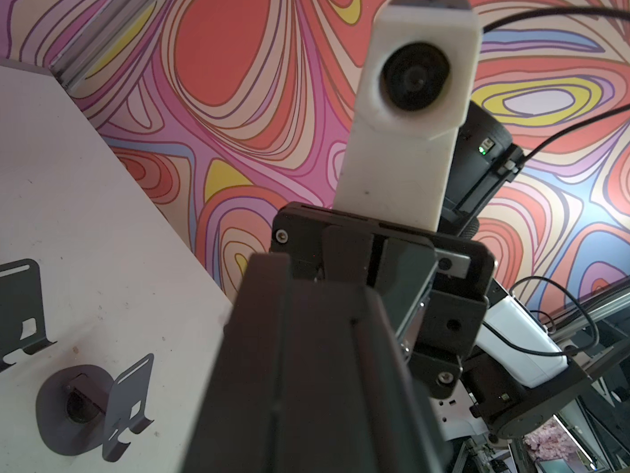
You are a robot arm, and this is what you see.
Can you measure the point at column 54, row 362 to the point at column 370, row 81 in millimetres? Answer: Just about 398 mm.
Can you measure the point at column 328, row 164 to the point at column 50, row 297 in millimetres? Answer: Just about 489 mm.
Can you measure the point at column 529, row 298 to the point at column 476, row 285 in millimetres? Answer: Just about 703 mm.
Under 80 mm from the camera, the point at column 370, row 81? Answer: no
